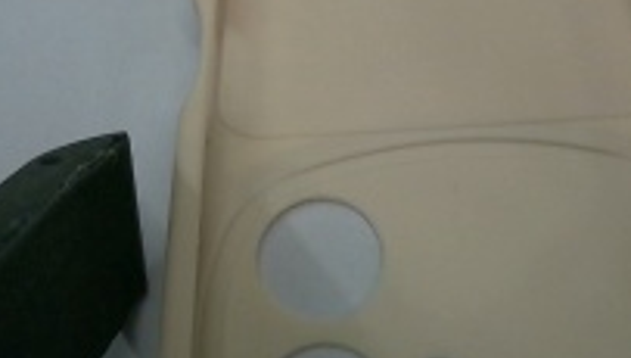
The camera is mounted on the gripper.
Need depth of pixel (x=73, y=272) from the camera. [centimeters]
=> 7.7 centimetres
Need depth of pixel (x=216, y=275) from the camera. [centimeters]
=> 9.0 centimetres
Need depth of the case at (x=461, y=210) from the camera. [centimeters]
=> 8.9 centimetres
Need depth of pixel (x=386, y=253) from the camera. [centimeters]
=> 8.9 centimetres
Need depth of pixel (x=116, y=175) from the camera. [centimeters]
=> 8.4 centimetres
